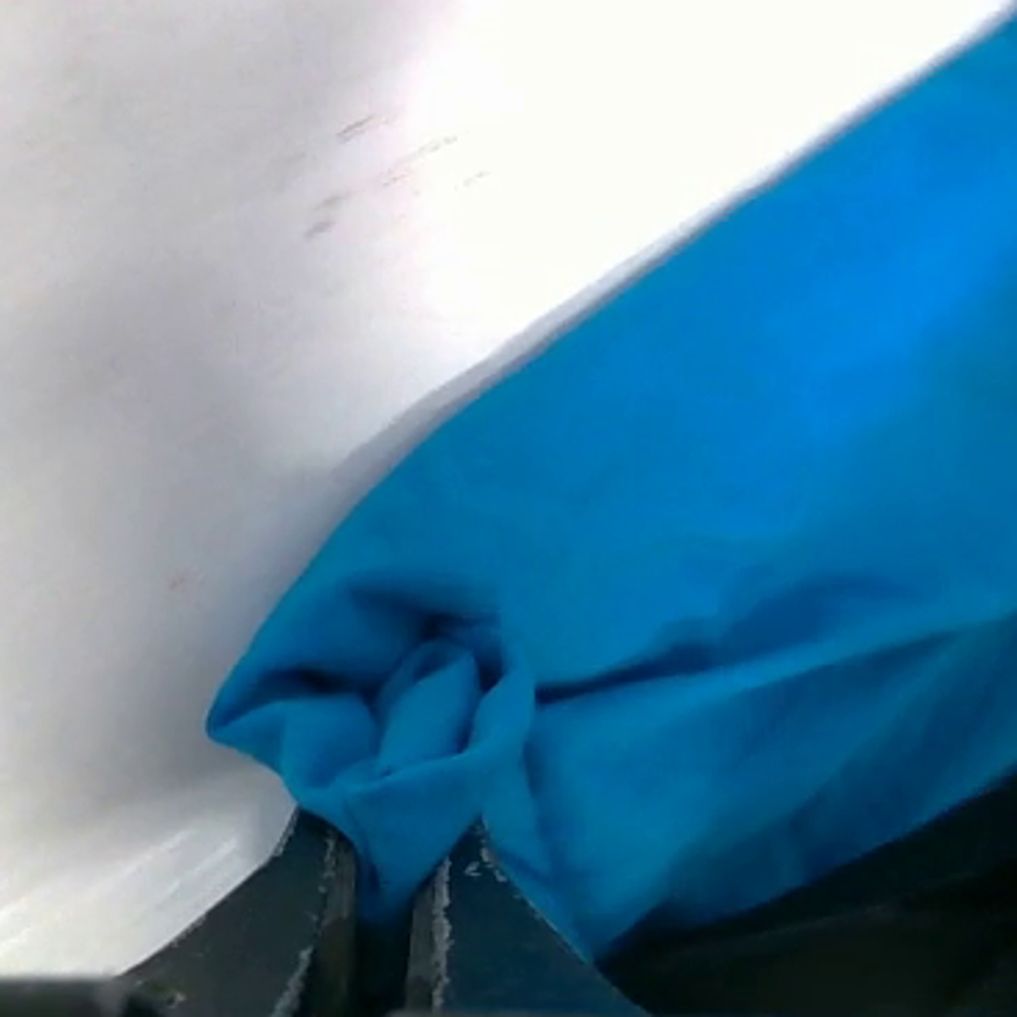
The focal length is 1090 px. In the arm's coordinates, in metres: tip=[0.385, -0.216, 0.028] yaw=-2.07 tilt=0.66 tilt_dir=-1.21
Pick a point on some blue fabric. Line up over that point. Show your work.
Blue fabric: at (738, 588)
Spot straight below the gripper: (365, 750)
Offset right in the picture: about 0.057 m
Offset up in the picture: about 0.022 m
Picture right, in the arm's axes = (cos(yaw), sin(yaw)) = (cos(-2.07), sin(-2.07)) = (-0.479, -0.878)
Picture up, in the arm's axes = (-sin(yaw), cos(yaw)) = (0.878, -0.479)
Move = offset right * picture right + offset up * picture up = 0.057 * (-0.479, -0.878) + 0.022 * (0.878, -0.479) = (-0.008, -0.061) m
Target = tip + move = (0.385, -0.216) + (-0.008, -0.061) = (0.377, -0.277) m
Distance to move = sqrt((-0.008)^2 + (-0.061)^2) = 0.062 m
Lined up to begin with (within 0.02 m)? 0.062 >= 0.02, so no
